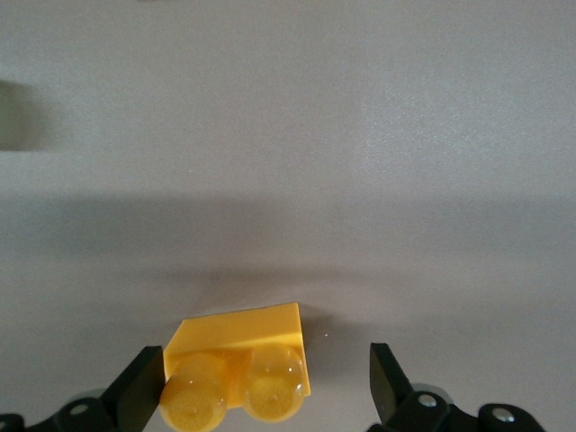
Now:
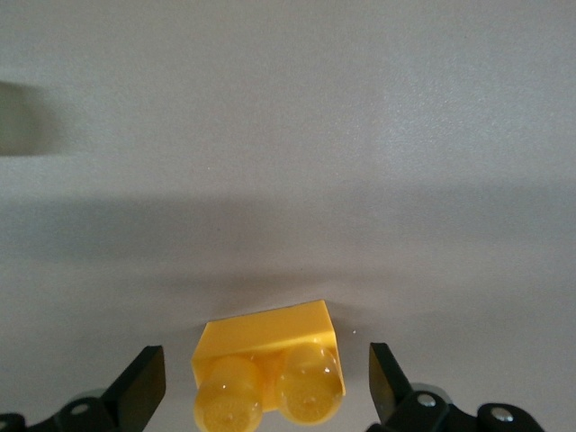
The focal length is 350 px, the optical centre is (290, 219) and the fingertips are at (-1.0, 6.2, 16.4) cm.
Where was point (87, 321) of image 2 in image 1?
[67, 315]
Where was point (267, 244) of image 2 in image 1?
[245, 246]
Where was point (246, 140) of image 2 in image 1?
[227, 145]
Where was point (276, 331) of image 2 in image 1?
[247, 330]
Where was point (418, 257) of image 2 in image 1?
[390, 265]
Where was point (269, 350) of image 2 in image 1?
[238, 348]
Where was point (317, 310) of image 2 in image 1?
[289, 312]
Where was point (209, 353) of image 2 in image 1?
[181, 349]
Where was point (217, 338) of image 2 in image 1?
[190, 335]
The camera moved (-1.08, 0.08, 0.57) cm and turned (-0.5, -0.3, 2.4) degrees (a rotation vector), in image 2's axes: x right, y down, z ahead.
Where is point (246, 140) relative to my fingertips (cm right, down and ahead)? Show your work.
In image 1: (227, 145)
Lens distortion: small
Without the rotation = (227, 145) rotated by (0.5, 0.3, -2.4) degrees = (226, 145)
Disparity in x = 226 - 246 = -20 px
Pixels from centre = 226 - 290 = -64 px
Depth = (focal length * move right - pixels from centre * move ahead) / disparity = (350 * (-1.08) - (-64) * 0.57) / (-20) = (-378 - (-36.48)) / (-20) = -341.52 / (-20) = 17.1 cm
Right of the camera = (x - centre x) * depth / focal length = (246 - 290) * 17.1 / 350 = -2.1 cm
Down from the camera = (y - centre y) * depth / focal length = (140 - 219) * 17.1 / 350 = -3.9 cm
From the fingertips = (right, down, depth) - fingertips = (-2.1, -3.9, 17.1) - (-1.0, 6.2, 16.4) = (-1.1, -10.1, 0.7) cm
Between the fingers? no
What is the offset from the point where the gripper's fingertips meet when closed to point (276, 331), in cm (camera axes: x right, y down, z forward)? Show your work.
In image 1: (247, 330)
Lens distortion: small
Without the rotation = (247, 330) rotated by (0.5, 0.3, -2.4) degrees = (254, 328)
Disparity in x = 254 - 276 = -22 px
Pixels from centre = 254 - 290 = -36 px
Depth = (focal length * move right - pixels from centre * move ahead) / disparity = (350 * (-1.08) - (-36) * 0.57) / (-22) = (-378 - (-20.52)) / (-22) = -357.48 / (-22) = 16.2 cm
Right of the camera = (x - centre x) * depth / focal length = (276 - 290) * 16.2 / 350 = -0.6 cm
Down from the camera = (y - centre y) * depth / focal length = (331 - 219) * 16.2 / 350 = 5.2 cm
From the fingertips = (right, down, depth) - fingertips = (-0.6, 5.2, 16.2) - (-1.0, 6.2, 16.4) = (0.4, -1.0, -0.2) cm
Between the fingers? yes
